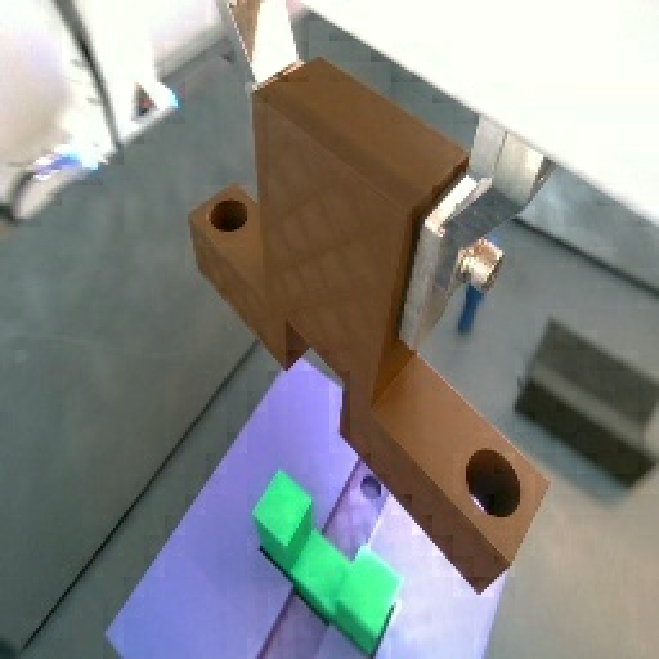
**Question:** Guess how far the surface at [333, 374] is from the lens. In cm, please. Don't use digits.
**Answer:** forty-six centimetres

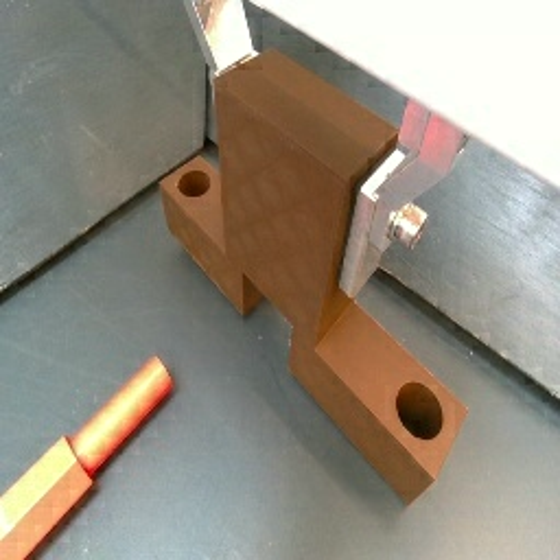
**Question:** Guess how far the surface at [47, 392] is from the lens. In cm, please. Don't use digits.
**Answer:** eighteen centimetres

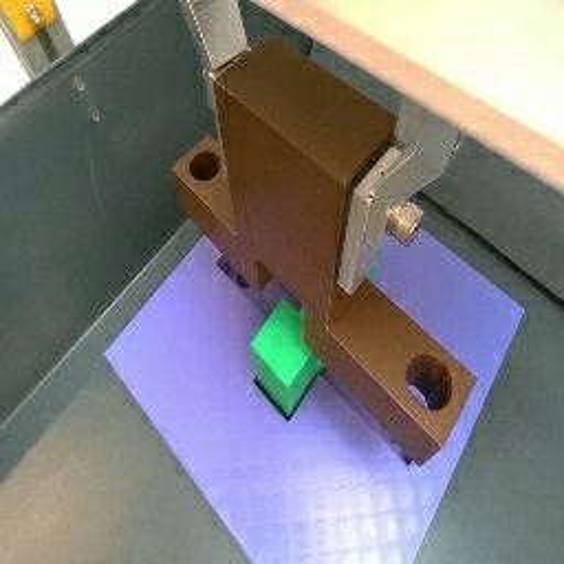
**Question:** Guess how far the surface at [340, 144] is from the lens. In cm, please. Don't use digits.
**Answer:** eleven centimetres

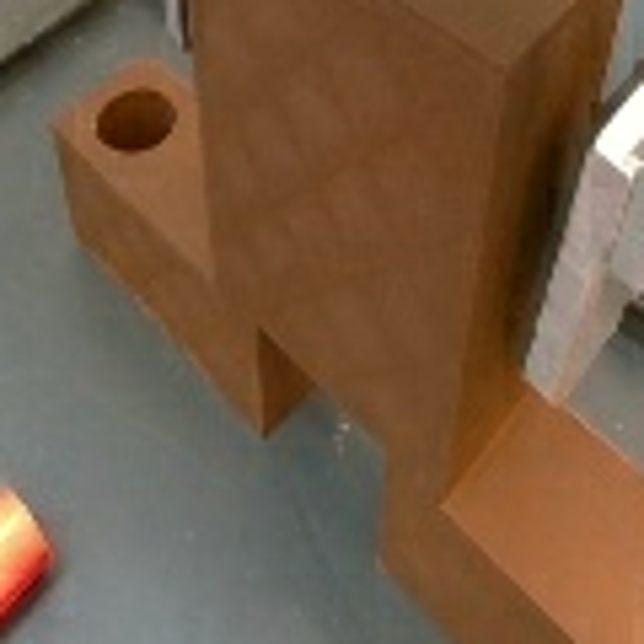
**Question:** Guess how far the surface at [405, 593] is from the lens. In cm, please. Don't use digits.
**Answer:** seventeen centimetres

